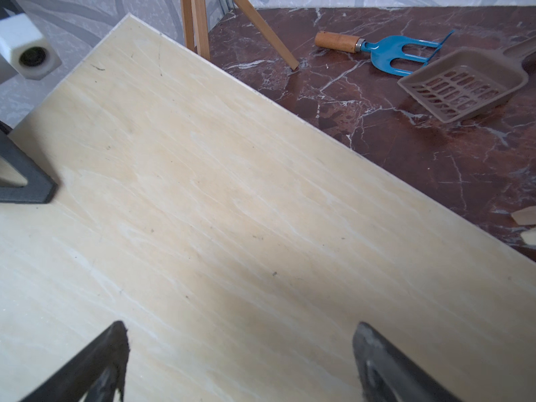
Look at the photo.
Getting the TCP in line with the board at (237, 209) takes 0.2cm left and 0.9cm up.
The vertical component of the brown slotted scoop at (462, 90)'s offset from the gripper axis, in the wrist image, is 7.9cm up.
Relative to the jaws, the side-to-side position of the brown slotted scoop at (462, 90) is 28.6cm right.
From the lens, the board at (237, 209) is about 16.7cm away.
